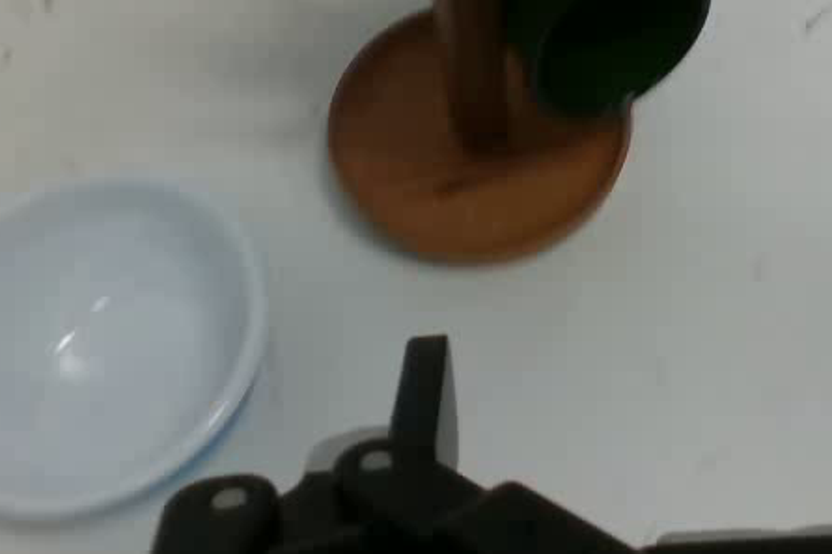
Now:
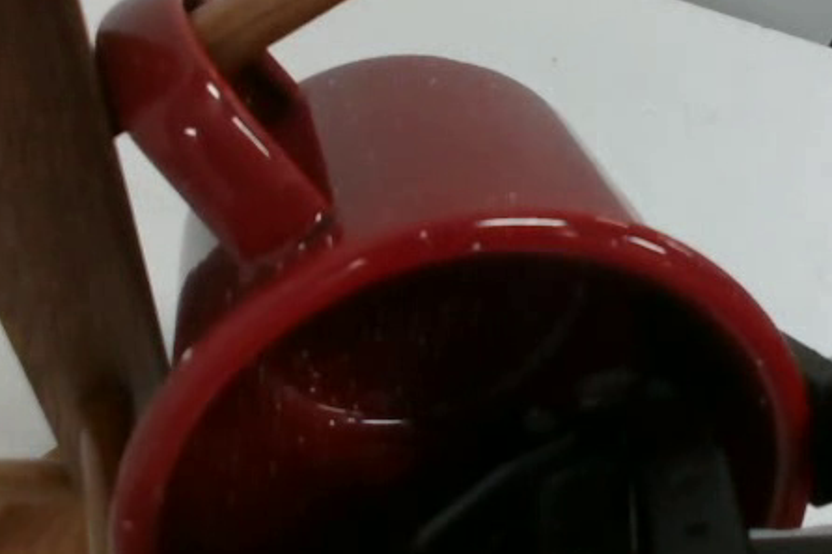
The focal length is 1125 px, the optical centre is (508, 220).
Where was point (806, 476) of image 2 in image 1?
out of view
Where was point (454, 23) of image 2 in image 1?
out of view
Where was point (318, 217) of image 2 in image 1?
out of view
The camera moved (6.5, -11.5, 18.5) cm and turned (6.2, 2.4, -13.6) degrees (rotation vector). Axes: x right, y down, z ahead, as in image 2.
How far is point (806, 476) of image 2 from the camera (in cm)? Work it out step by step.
Match in image 1: out of view, so can't triangulate
Estimated depth ≈ 15.8 cm
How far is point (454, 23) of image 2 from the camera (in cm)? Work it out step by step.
Match in image 1: out of view, so can't triangulate
Estimated depth ≈ 55.5 cm
